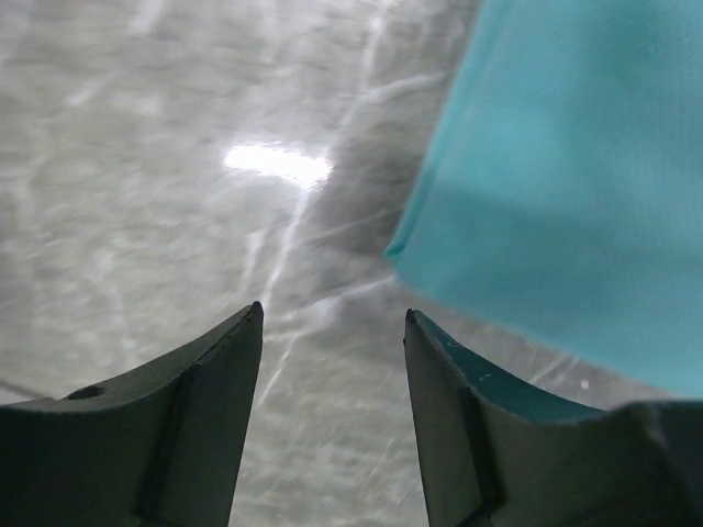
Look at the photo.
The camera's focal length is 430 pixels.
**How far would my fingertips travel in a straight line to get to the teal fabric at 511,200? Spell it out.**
seven centimetres

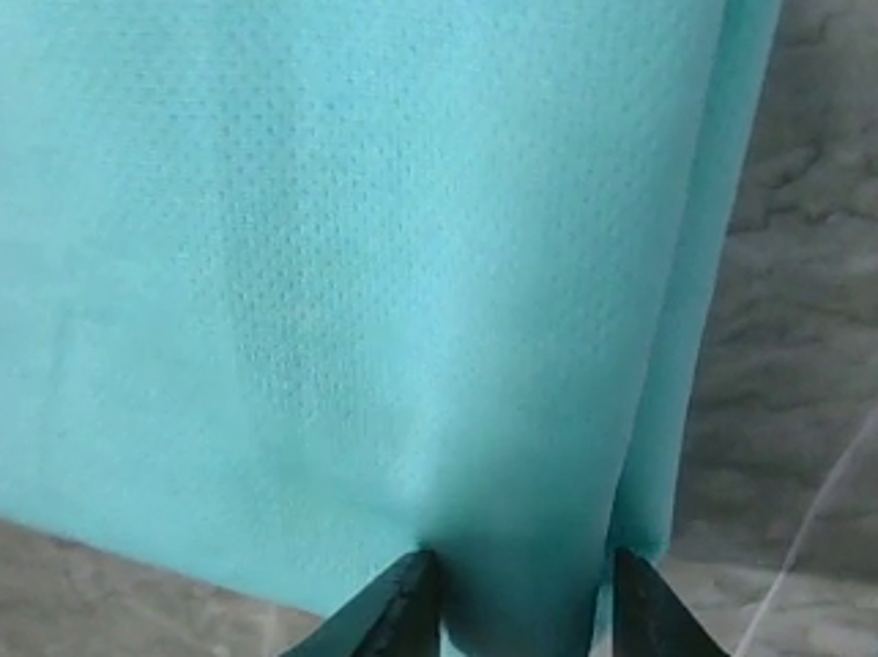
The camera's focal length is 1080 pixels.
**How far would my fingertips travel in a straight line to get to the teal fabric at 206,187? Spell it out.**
seven centimetres

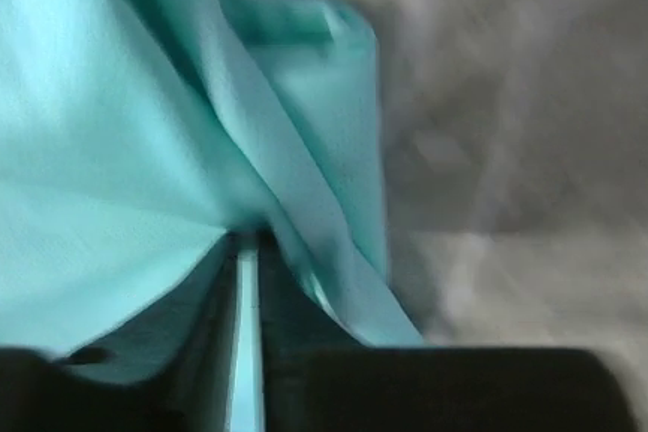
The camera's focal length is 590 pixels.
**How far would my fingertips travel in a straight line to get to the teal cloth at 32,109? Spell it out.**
six centimetres

